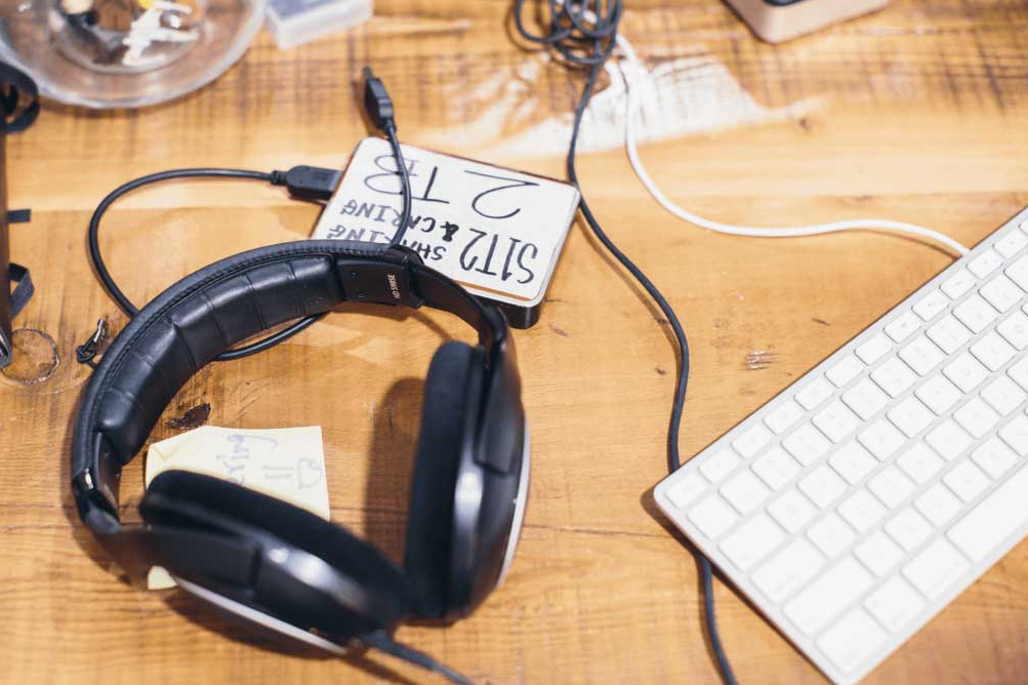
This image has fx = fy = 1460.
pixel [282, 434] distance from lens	25.9 in.
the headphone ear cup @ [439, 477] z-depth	22.4 in.
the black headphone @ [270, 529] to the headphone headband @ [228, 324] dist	4.7 in.
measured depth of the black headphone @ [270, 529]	22.1 in.
